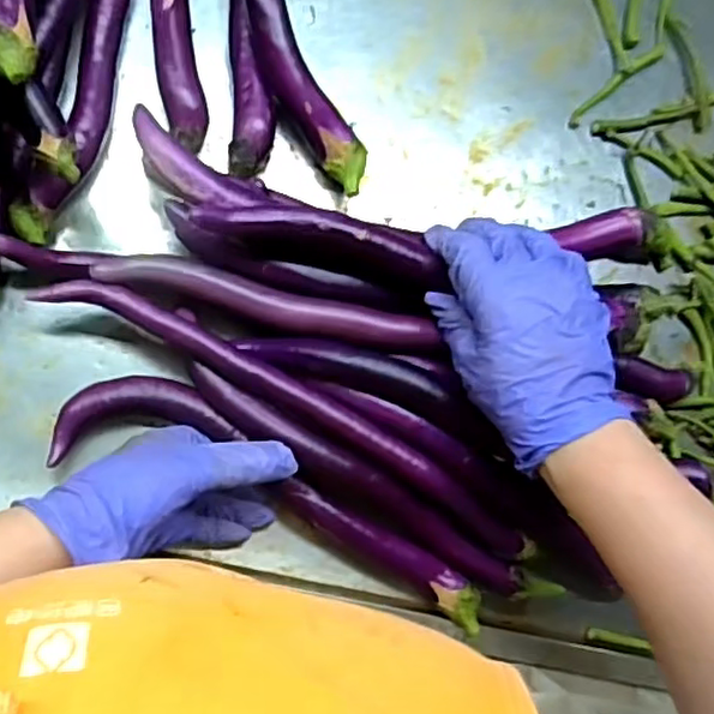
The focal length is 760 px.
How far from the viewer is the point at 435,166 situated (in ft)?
1.84

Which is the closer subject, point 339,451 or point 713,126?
point 339,451

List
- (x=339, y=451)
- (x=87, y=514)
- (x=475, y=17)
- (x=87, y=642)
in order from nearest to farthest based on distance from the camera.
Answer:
(x=87, y=642) → (x=87, y=514) → (x=339, y=451) → (x=475, y=17)

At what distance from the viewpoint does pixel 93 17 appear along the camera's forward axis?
0.50m

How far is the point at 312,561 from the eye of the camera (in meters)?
0.52

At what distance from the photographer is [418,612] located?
0.51m

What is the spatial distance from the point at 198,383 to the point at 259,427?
50mm

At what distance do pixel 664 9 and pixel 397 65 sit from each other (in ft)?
0.70

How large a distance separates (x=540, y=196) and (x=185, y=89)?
0.863 ft

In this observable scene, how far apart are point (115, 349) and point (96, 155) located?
125 mm

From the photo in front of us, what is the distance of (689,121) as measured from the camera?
2.025 feet

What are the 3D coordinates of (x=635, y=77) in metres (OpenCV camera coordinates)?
(0.200, -0.200, 0.610)

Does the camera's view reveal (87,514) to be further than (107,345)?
No

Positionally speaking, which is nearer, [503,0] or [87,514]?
[87,514]

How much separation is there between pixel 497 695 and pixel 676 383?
1.175ft

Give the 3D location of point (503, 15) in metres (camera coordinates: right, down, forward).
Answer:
(0.102, -0.244, 0.601)

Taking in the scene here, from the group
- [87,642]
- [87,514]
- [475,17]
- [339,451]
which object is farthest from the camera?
[475,17]

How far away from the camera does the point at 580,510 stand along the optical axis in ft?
1.31

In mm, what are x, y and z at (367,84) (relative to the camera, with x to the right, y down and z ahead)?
(3, -185, 557)

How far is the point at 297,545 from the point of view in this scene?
0.52 metres

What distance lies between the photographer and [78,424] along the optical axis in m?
0.46

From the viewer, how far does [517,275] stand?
43.6cm

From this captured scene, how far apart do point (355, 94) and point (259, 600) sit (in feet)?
1.29
